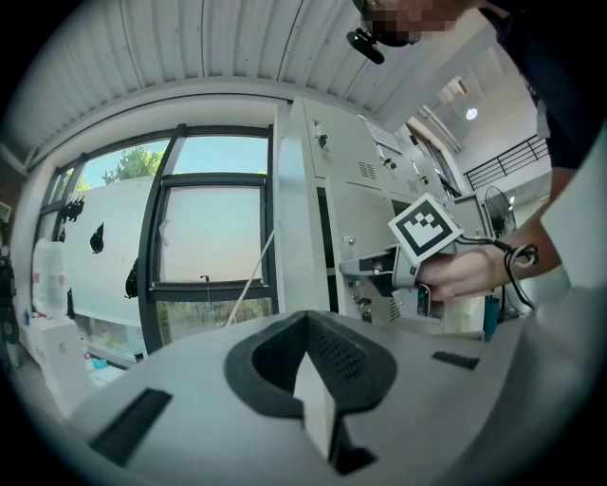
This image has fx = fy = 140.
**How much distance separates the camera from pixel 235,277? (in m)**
0.910

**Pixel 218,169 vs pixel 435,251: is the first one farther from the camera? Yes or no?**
yes

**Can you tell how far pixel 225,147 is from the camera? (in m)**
1.106

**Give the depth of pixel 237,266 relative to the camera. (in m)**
0.930

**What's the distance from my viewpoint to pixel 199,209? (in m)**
0.915

